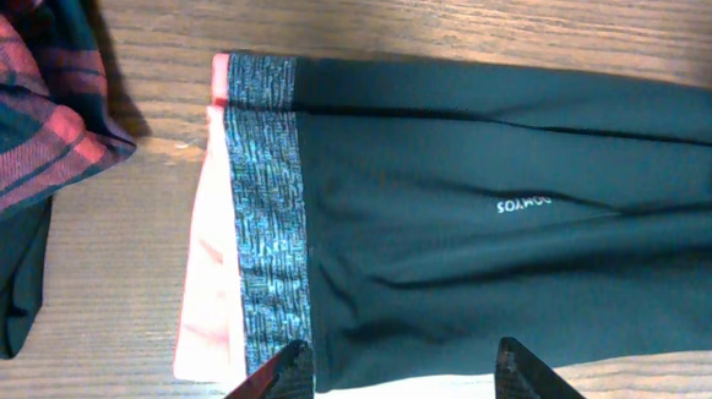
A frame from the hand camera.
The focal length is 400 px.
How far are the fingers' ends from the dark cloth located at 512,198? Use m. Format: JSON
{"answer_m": 0.188}
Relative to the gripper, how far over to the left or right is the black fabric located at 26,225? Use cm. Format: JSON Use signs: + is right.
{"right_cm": -19.7}
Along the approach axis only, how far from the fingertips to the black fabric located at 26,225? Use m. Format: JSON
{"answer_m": 0.116}
